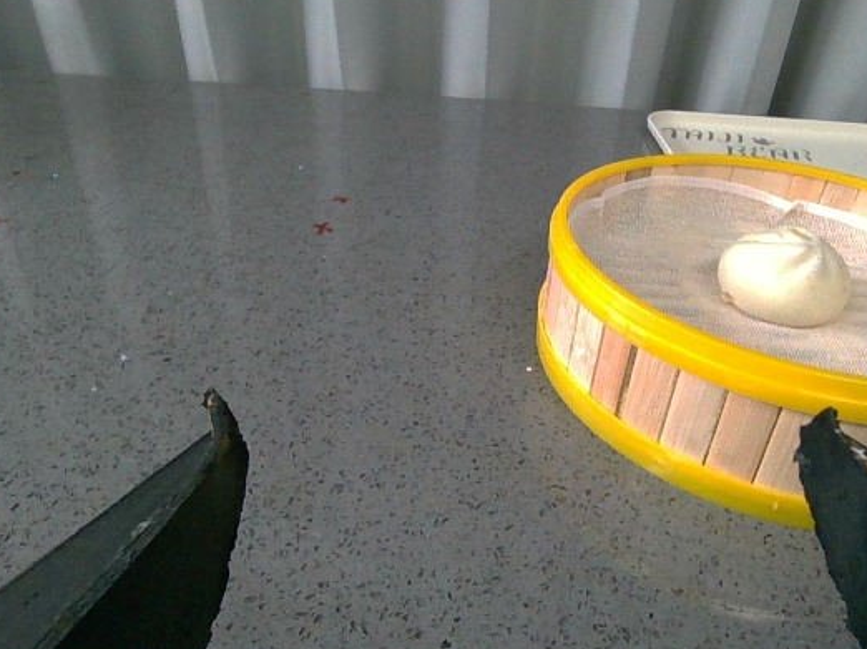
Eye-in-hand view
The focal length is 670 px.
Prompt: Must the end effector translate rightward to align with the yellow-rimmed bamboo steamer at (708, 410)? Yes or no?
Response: Yes

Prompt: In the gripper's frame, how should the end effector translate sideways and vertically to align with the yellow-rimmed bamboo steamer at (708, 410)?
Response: Go 8.1 centimetres to the right and 8.1 centimetres down.

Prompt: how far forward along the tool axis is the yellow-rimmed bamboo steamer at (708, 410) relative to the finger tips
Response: The yellow-rimmed bamboo steamer at (708, 410): 10.8 centimetres.

